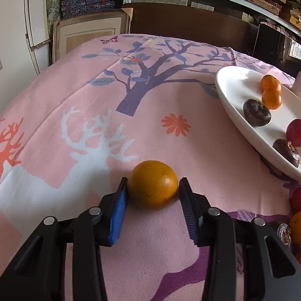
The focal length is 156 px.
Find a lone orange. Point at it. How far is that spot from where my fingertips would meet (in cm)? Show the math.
Where the fingertips would meet: at (153, 184), depth ≈ 13.1 cm
Lone orange: at (153, 183), depth ≈ 9.7 cm
Ahead = object depth - fingertip depth = 9.7 - 13.1 = -3.4 cm
Right of the fingertips ≈ 0.0 cm
Down from the fingertips ≈ -1.0 cm
Total distance = sqrt(ahead^2 + right^2 + down^2) = sqrt((-3.4)^2 + 0.0^2 + (-1.0)^2) = 3.5 cm
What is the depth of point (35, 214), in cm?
9.4
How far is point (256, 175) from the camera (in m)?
0.136
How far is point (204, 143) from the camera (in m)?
0.158
